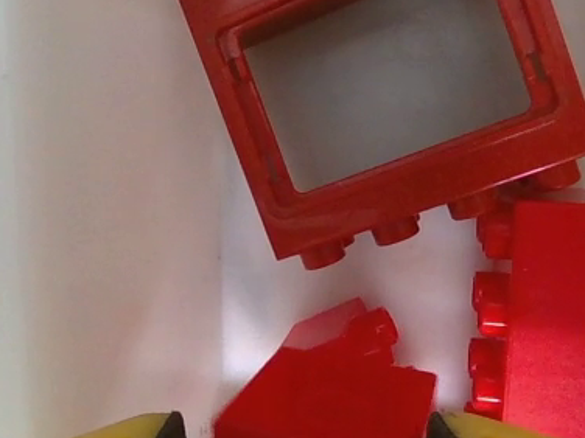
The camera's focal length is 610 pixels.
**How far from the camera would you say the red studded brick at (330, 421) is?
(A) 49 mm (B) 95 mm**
B

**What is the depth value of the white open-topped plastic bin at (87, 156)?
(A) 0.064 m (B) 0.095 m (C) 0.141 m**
B

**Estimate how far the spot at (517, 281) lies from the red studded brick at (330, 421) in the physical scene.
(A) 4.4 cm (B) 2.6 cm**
A

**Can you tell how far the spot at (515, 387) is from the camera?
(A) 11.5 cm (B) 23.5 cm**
A

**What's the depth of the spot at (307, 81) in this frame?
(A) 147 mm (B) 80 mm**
A

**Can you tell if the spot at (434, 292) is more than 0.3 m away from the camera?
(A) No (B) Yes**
A

